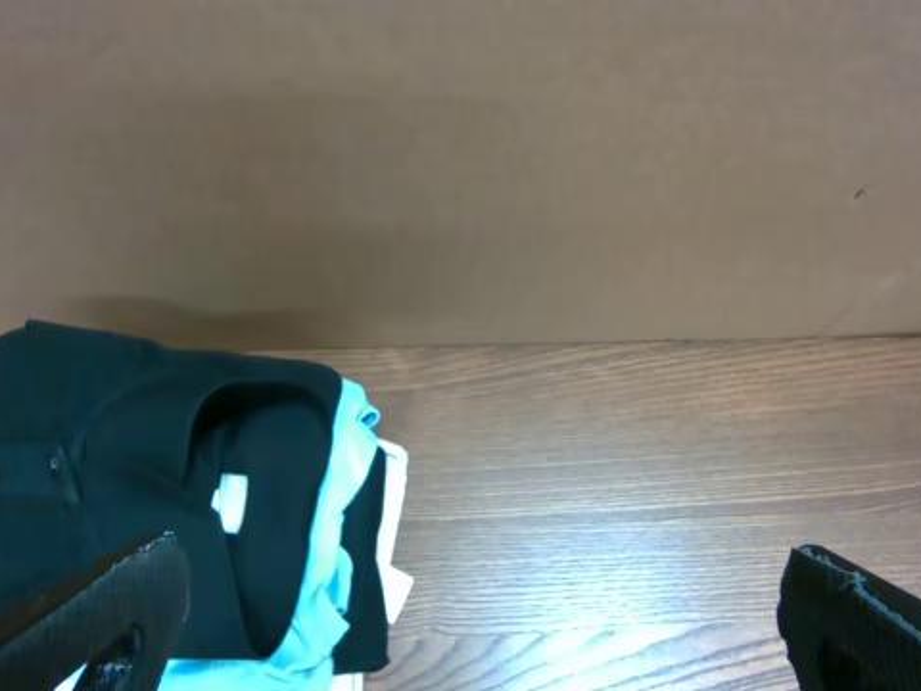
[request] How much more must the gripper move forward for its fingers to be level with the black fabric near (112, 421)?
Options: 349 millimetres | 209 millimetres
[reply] 209 millimetres
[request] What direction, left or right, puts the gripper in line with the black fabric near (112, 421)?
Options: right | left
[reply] left
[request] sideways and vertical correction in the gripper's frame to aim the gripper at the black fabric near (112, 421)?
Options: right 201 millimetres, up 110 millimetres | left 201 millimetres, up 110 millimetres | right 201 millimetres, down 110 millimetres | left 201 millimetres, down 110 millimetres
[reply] left 201 millimetres, down 110 millimetres
